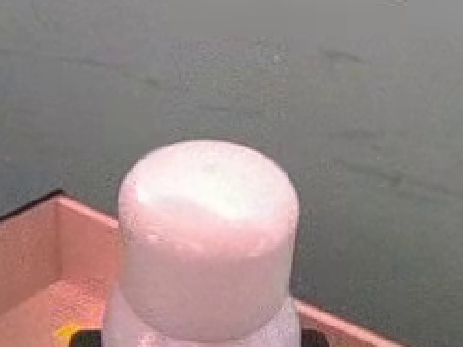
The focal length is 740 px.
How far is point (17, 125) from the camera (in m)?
0.569
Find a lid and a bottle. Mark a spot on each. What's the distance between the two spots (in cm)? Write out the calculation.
Lid: at (208, 206), depth ≈ 12.6 cm
Bottle: at (198, 327), depth ≈ 13.2 cm
Difference in the image plane ≈ 2.2 cm
Depth difference = 13.2 − 12.6 = 0.6 cm
Straight-line distance = √(difference in the image plane² + depth difference²) = √(2.2² + 0.6²) = 2.3 cm
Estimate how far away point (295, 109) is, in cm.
40.4
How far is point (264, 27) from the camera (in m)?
0.400
